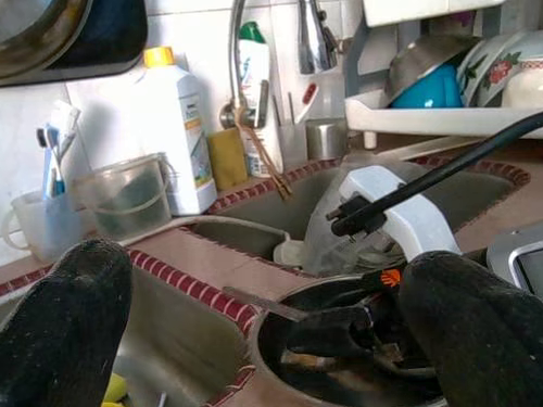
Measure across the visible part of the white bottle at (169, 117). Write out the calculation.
Actual span ≈ 22.7 cm
Edge pixels: (158, 48), (186, 215)
Span in the image = √((186 - 158)² + (215 - 48)²) = 169 px
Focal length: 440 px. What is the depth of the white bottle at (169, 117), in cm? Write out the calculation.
Depth = focal length × actual span / span in the image = 440 × 22.7 / 169 = 59.1 cm
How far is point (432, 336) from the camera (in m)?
0.09
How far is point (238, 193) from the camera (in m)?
0.71
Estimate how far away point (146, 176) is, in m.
0.55
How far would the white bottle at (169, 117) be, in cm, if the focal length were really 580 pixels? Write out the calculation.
Depth = focal length × actual span / span in the image = 580 × 22.7 / 169 = 77.9 cm
